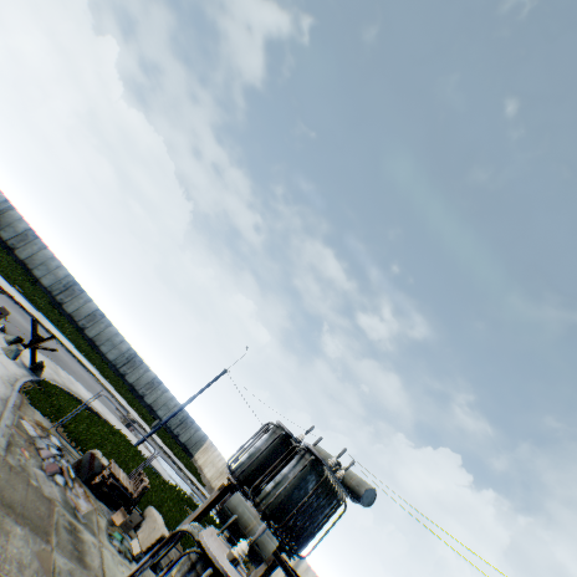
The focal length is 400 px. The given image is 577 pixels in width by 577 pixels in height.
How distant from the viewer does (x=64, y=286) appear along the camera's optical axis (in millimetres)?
47078

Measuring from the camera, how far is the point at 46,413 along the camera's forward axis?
17.3 meters

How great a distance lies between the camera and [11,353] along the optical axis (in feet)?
60.6

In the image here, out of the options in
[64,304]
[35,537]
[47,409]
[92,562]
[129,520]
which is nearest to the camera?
[35,537]

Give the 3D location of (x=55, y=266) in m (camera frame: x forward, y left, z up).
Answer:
(46.57, 25.65, 2.45)

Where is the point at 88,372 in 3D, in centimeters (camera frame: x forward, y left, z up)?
(3572, 1688, -717)

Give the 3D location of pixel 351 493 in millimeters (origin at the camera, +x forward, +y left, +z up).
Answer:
(15679, -2543, -8085)

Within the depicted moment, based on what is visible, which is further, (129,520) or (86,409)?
(86,409)

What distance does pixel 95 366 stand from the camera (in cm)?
4179

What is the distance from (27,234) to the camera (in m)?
45.2

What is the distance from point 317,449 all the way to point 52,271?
4020 cm

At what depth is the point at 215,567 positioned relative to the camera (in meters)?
8.25

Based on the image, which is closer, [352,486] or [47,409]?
[352,486]

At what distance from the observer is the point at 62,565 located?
10.1m

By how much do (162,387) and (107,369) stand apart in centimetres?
1030

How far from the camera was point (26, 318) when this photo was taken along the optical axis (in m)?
29.2

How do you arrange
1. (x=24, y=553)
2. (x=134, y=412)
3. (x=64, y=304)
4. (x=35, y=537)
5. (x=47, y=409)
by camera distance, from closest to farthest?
(x=24, y=553)
(x=35, y=537)
(x=47, y=409)
(x=134, y=412)
(x=64, y=304)

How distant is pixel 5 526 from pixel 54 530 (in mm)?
1966

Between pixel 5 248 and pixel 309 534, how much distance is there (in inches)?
1764

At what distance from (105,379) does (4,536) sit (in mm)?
32475

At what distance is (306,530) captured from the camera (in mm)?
13803

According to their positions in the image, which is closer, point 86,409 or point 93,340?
point 86,409

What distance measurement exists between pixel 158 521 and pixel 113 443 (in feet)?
26.8
